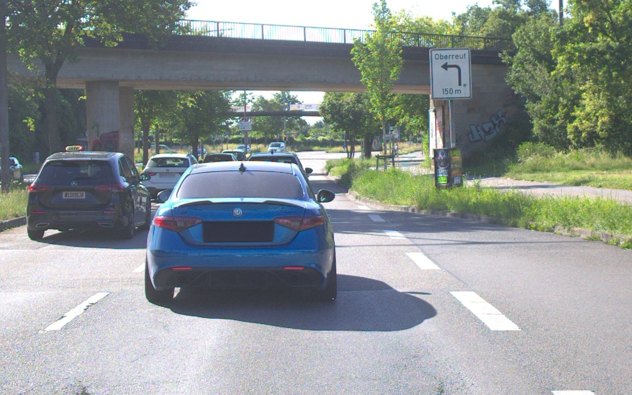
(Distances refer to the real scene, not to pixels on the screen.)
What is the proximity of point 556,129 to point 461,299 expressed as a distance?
48366 mm

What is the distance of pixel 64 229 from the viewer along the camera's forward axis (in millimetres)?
22779

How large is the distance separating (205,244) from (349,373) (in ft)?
10.4

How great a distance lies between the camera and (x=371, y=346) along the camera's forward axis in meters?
11.0

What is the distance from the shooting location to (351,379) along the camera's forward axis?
30.8 ft

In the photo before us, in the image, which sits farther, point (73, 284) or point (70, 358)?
point (73, 284)

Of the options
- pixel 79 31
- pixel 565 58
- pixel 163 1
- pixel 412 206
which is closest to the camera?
pixel 412 206

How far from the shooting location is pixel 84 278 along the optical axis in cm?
1700

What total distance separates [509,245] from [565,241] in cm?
113

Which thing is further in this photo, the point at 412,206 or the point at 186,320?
the point at 412,206

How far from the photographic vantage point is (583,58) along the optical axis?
6067cm

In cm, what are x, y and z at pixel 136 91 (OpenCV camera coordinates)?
(-821, -484, 6296)

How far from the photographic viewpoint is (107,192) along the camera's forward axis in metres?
22.7

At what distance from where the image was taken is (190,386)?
9.11m

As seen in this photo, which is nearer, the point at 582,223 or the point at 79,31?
the point at 582,223

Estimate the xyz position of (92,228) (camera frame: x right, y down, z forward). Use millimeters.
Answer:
(-3679, 511, 22701)

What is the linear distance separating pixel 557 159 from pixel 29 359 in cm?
4843

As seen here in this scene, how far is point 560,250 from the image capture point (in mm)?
20825

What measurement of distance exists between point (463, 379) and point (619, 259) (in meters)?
10.0

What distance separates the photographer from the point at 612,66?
57.8 m

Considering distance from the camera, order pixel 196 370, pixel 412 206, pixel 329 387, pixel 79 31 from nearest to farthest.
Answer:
pixel 329 387 < pixel 196 370 < pixel 412 206 < pixel 79 31

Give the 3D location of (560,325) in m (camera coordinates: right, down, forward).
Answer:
(2.14, 1.12, 12.10)

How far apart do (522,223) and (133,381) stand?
60.4ft
